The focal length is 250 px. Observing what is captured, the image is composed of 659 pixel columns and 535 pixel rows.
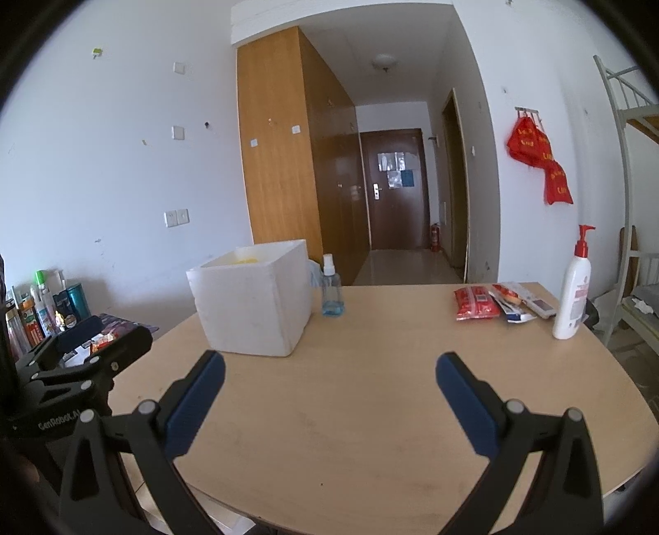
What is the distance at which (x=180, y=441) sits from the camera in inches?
2.36

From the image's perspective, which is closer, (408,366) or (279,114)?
(408,366)

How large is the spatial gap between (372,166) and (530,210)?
2939 millimetres

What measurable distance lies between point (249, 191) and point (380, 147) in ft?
8.870

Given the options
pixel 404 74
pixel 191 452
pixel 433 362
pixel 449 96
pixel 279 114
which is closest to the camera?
pixel 191 452

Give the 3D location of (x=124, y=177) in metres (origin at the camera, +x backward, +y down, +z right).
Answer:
(-0.822, -0.487, -0.976)

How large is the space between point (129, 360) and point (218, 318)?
29.4 cm

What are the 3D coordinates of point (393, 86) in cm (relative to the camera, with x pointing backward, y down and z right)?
(-261.1, -264.7, 86.2)

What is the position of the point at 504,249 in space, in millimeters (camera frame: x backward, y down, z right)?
(-1359, -200, 1143)

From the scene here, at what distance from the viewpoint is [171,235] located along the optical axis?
117.0 cm

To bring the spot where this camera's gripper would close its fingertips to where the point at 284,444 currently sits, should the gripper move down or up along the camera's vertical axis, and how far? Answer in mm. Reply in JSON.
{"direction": "down", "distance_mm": 143}

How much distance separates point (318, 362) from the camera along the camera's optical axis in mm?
374

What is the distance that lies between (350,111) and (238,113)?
2026mm

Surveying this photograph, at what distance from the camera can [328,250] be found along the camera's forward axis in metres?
1.929

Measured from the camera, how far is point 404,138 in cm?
344.2

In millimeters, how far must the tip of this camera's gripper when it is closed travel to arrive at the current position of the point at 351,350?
281

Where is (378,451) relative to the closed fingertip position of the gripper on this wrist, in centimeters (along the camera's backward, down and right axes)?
(-8.0, 13.7, 4.7)

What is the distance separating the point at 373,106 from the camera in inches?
132.86

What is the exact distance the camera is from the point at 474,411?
0.068 metres

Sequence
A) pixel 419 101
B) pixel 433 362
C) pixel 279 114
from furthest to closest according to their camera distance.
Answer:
pixel 419 101, pixel 279 114, pixel 433 362

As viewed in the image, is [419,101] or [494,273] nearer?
[494,273]

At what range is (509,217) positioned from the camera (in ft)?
4.205

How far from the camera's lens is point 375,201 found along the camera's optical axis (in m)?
3.919

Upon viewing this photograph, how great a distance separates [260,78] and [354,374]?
7.020ft

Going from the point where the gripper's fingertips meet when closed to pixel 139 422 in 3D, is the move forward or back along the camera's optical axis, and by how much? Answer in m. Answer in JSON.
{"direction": "back", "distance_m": 0.076}

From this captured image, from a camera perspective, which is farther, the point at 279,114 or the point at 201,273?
the point at 279,114

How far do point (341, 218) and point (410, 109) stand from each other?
103.60 inches
